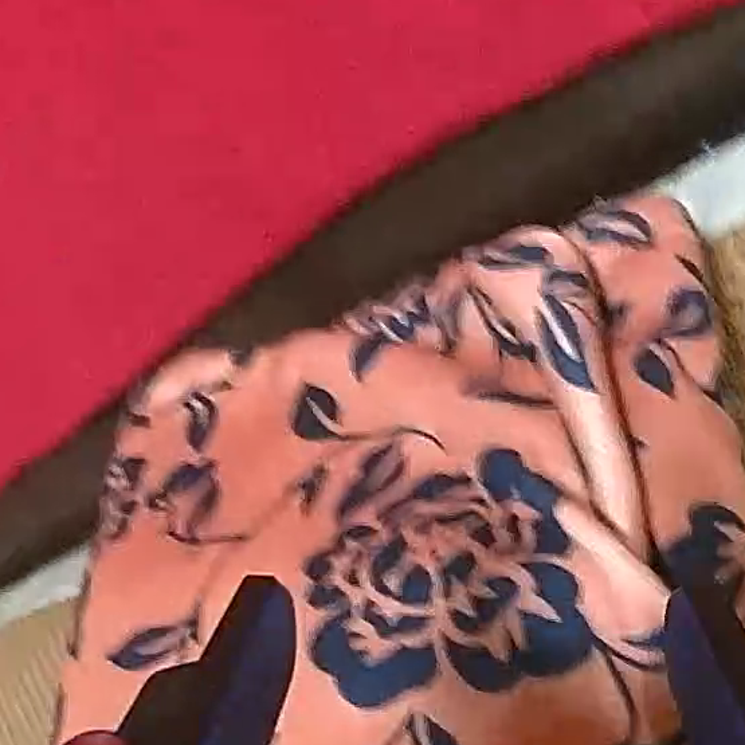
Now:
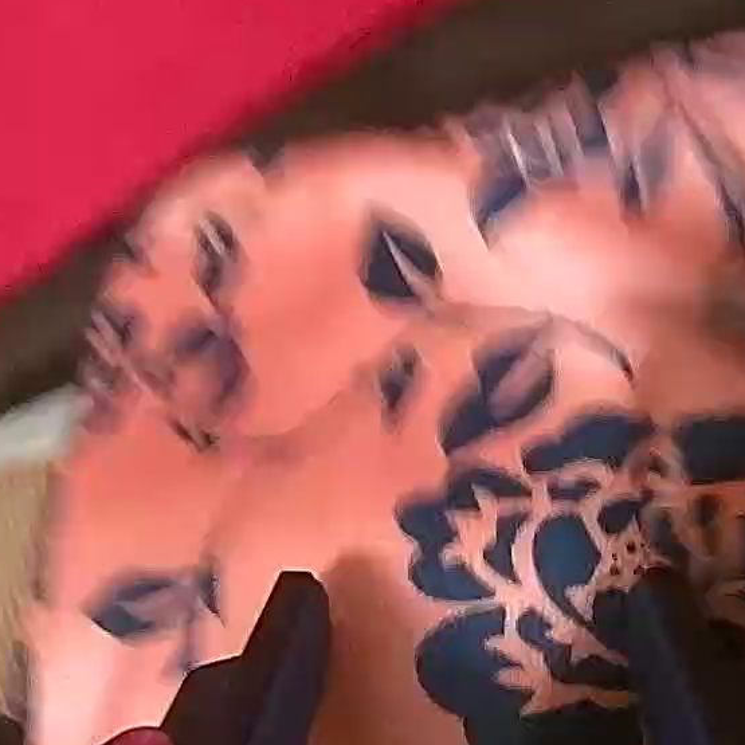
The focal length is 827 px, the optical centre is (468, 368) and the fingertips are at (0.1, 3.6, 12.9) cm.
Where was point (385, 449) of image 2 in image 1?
[302, 524]
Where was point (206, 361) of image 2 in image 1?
[190, 487]
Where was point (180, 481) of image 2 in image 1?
[175, 566]
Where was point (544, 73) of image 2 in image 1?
[398, 276]
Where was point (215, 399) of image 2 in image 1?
[197, 510]
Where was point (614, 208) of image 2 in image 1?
[438, 355]
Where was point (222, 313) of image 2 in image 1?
[201, 455]
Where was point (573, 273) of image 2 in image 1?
[416, 400]
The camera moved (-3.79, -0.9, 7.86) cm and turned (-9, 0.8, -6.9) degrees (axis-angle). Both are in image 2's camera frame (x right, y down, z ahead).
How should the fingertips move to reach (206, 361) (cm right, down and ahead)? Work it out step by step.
Same point in image 1: (190, 487)
Lens distortion: too large to triangulate
Depth: about 16.6 cm
Right of the camera: about -5.5 cm
Down from the camera: about -0.1 cm
Offset = (right, down, depth) - fingertips = (-5.5, -0.1, 16.6) - (0.1, 3.6, 12.9) = (-5.6, -3.7, 3.7) cm
If I closed now, would that point be between the fingertips? no
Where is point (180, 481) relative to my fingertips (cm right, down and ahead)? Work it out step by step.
Same point in image 1: (175, 566)
Lens distortion: too large to triangulate
Depth: about 15.4 cm
Right of the camera: about -5.6 cm
Down from the camera: about 2.2 cm
Offset = (right, down, depth) - fingertips = (-5.6, 2.2, 15.4) - (0.1, 3.6, 12.9) = (-5.7, -1.4, 2.5) cm
If I closed now, would that point be between the fingertips? no
